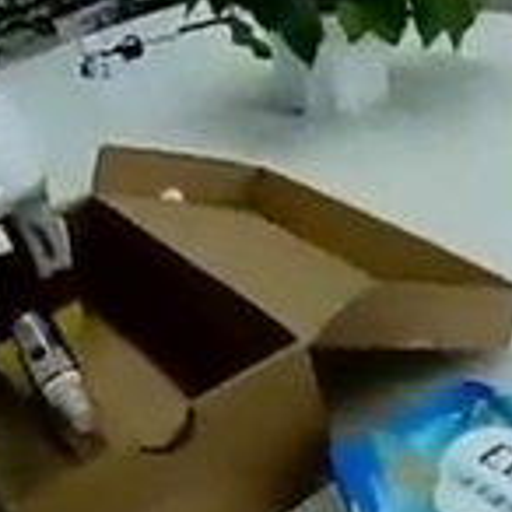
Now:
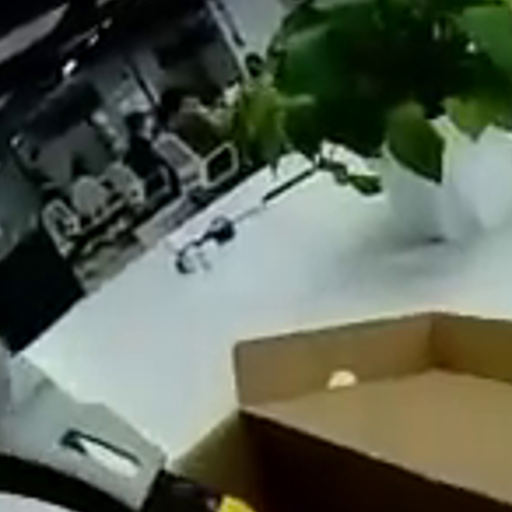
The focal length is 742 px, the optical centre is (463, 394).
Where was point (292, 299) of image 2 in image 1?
[161, 123]
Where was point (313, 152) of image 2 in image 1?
[223, 8]
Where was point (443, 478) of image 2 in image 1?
[203, 269]
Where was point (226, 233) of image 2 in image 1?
[134, 51]
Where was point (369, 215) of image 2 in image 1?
[254, 74]
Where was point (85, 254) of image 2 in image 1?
[1, 29]
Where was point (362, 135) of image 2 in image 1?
[264, 9]
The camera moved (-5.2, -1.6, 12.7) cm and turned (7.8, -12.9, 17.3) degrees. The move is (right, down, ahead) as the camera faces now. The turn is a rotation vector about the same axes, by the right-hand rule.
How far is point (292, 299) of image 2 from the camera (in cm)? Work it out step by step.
Match in image 1: (161, 123)
Lens distortion: too large to triangulate
Estimated depth ≈ 83.5 cm
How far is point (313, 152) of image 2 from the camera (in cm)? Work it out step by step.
Match in image 1: (223, 8)
Lens distortion: too large to triangulate
Estimated depth ≈ 68.2 cm
